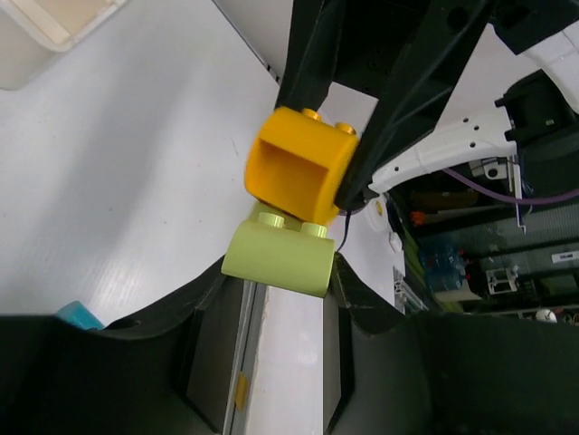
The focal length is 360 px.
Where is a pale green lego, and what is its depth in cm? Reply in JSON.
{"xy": [279, 256], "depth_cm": 10.6}
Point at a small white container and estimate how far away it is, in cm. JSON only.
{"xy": [50, 18], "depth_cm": 33.8}
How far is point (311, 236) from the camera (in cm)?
11.5
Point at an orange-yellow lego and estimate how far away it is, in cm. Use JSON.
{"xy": [298, 167], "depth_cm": 13.3}
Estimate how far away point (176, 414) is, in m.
0.075
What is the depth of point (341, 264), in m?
0.123
